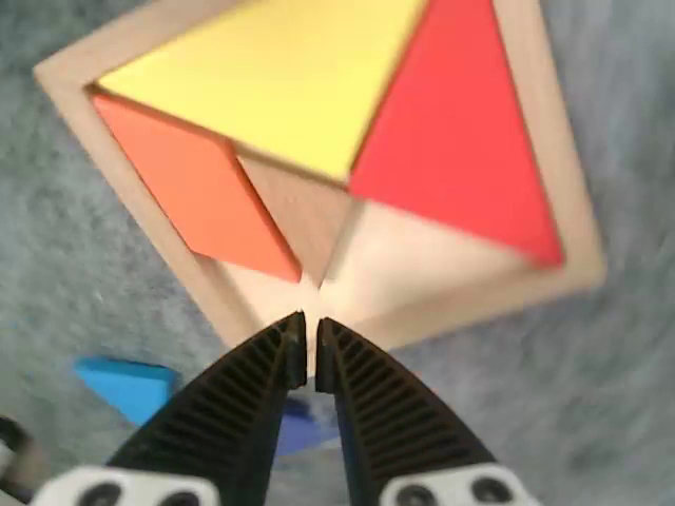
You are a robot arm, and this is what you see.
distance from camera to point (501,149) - 13.2 centimeters
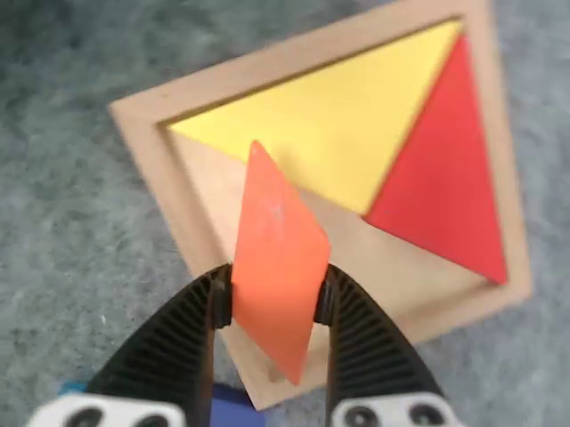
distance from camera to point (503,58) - 14.4 centimeters
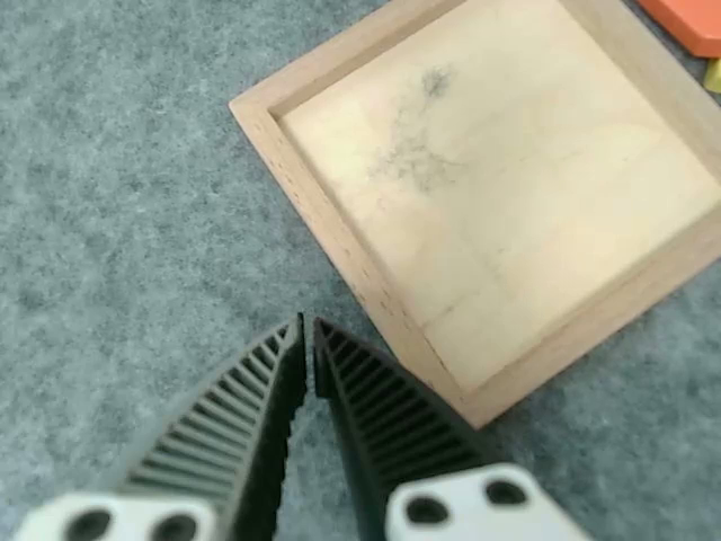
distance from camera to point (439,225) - 14.2 centimeters
